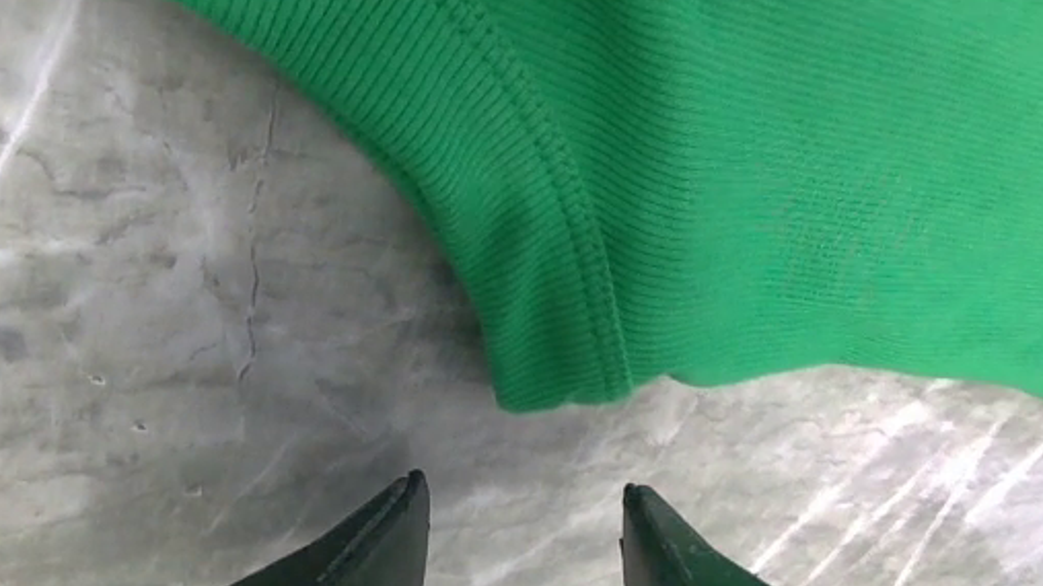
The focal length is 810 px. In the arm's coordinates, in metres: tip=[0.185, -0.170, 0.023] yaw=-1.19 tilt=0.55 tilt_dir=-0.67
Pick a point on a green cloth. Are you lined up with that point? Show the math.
Green cloth: at (710, 144)
Where the gripper would land: (489, 451)
Error right in the picture ≈ 0.040 m
Error up in the picture ≈ 0.058 m
Picture right, in the arm's axes = (cos(yaw), sin(yaw)) = (cos(-1.19), sin(-1.19)) = (0.372, -0.928)
Picture up, in the arm's axes = (-sin(yaw), cos(yaw)) = (0.928, 0.372)
Move = error right × picture right + error up × picture up = 0.040 × (0.372, -0.928) + 0.058 × (0.928, 0.372) = (0.069, -0.016) m
Target = tip + move = (0.185, -0.170) + (0.069, -0.016) = (0.254, -0.186) m
Length of the move = √(0.069² + (-0.016)²) = 0.071 m
Lined up (within 0.02 m)? 0.071 ≥ 0.02, so no
